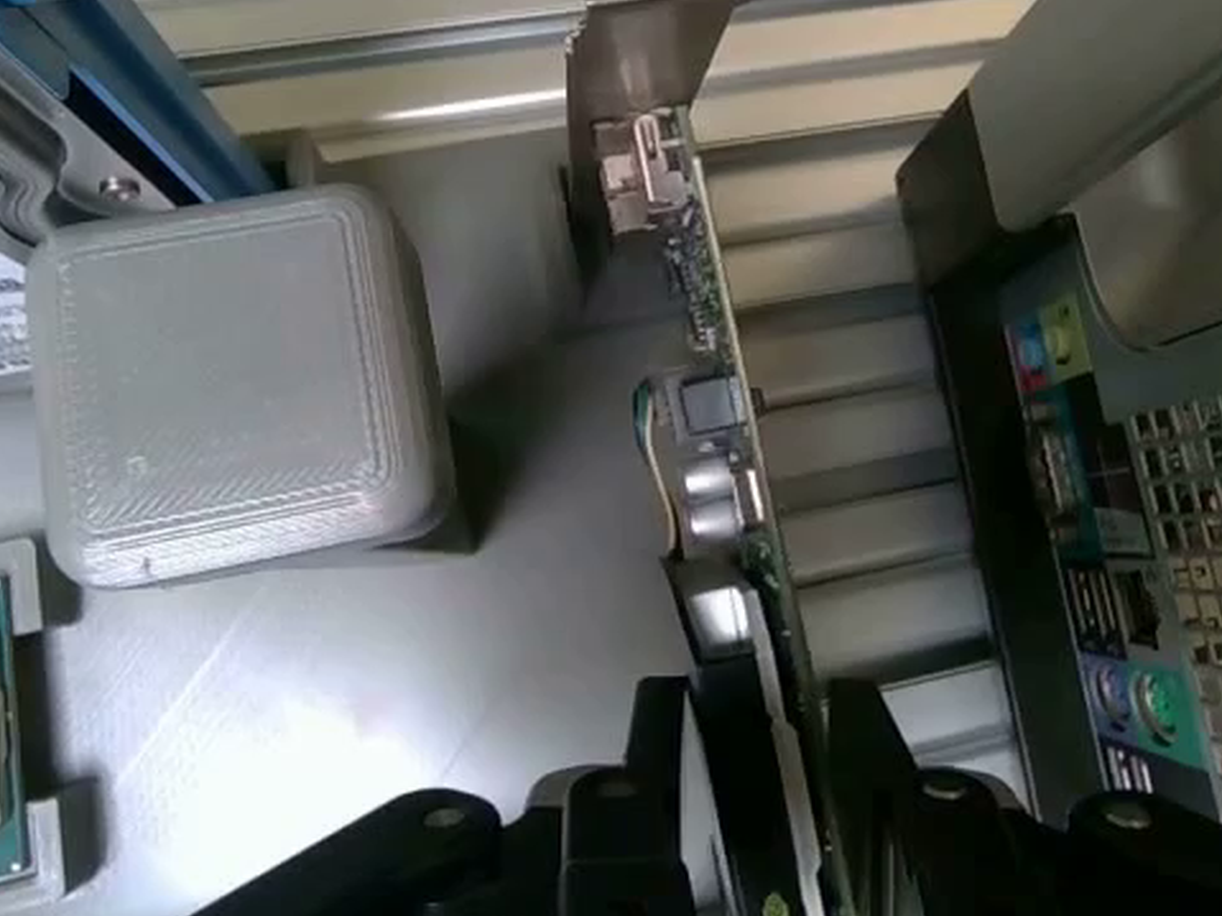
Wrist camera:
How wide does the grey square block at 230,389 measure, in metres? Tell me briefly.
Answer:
To grasp the grey square block at 230,389, the gripper must open about 0.030 metres.
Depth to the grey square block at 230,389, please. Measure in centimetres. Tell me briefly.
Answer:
The grey square block at 230,389 sits 7.4 centimetres from the camera.
